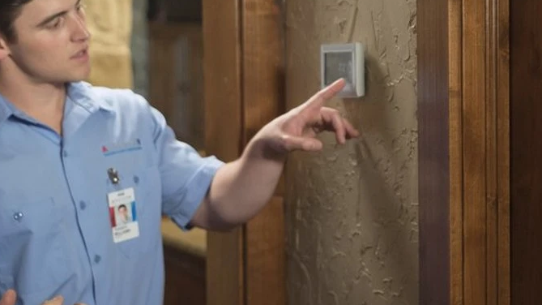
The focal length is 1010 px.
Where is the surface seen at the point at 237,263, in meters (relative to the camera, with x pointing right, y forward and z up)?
(-0.07, 2.28, -0.25)

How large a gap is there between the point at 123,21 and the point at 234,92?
3.52 meters

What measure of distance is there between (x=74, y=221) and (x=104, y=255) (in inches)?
3.6

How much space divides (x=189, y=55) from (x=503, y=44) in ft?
31.7

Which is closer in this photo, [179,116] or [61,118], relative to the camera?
[61,118]

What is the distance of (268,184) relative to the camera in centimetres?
213

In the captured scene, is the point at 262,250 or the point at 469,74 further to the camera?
the point at 262,250

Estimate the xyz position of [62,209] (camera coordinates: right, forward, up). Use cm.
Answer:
(-42, 206, -12)

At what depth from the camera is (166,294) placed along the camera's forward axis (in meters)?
3.98

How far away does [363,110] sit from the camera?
1.98 metres

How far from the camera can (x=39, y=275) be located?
6.64 feet

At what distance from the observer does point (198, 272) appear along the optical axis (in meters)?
3.64

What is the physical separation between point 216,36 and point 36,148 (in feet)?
1.63

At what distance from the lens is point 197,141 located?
11.3 metres

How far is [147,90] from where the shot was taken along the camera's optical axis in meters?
10.7

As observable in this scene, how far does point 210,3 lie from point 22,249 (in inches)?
28.2

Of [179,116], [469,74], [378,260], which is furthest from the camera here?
[179,116]

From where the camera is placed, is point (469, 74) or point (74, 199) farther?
point (74, 199)

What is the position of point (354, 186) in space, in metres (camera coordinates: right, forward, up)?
(0.17, 2.03, -0.07)

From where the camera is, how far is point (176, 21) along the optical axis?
432 inches

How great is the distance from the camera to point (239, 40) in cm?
224

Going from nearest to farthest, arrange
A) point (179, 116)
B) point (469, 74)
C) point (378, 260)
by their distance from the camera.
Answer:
point (469, 74) < point (378, 260) < point (179, 116)

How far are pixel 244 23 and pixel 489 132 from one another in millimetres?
734
